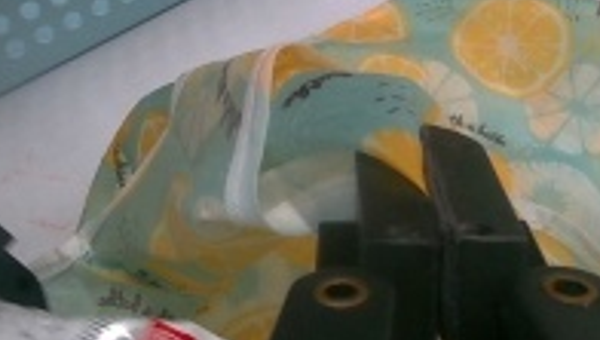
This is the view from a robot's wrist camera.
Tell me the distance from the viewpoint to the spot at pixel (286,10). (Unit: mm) 346 millimetres
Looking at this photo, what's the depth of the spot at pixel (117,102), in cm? 32.5 centimetres
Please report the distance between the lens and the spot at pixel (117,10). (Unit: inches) 13.4 inches
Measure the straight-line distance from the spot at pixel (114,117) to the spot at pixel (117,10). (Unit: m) 0.060 metres
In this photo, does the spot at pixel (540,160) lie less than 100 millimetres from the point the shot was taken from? Nope
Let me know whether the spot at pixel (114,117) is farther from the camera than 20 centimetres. Yep
